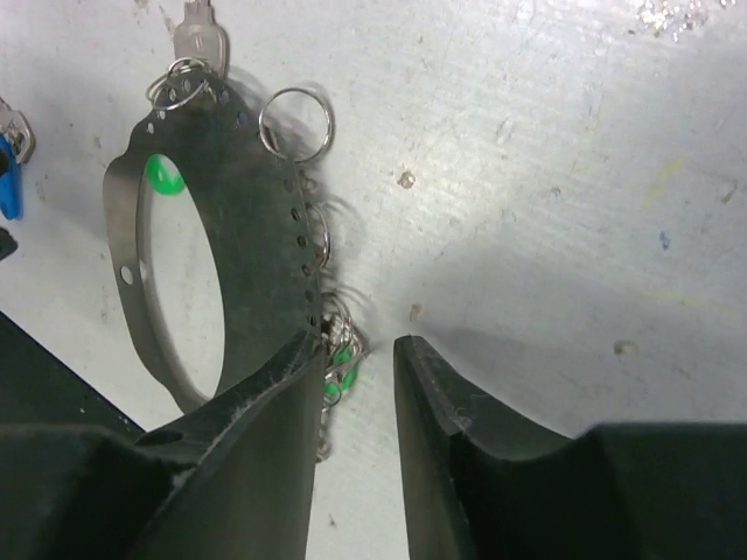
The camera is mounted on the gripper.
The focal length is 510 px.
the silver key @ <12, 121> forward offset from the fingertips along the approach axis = 141 millimetres.
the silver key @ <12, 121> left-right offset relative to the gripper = Left: 176 millimetres.
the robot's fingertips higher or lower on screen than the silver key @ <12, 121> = Lower.
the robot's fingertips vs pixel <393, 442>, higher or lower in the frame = Higher.
